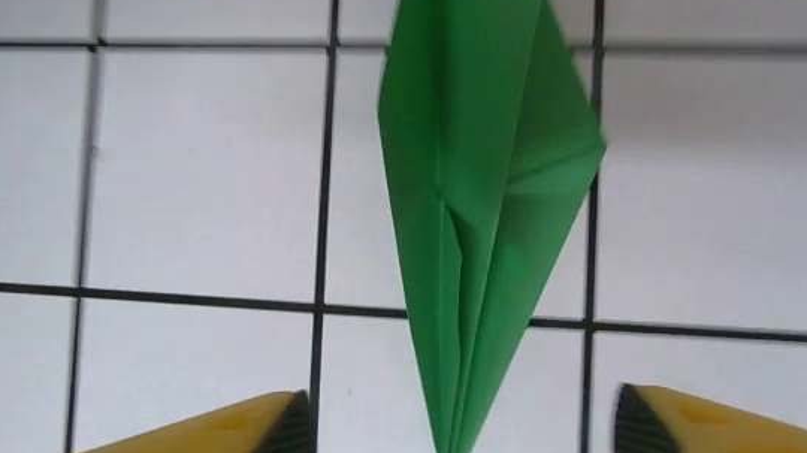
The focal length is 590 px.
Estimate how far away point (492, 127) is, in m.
0.201
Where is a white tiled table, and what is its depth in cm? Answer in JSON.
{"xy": [198, 166], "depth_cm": 23.1}
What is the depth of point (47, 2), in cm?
24.2
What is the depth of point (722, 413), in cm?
7.7
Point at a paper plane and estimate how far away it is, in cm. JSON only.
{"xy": [481, 181], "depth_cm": 20.1}
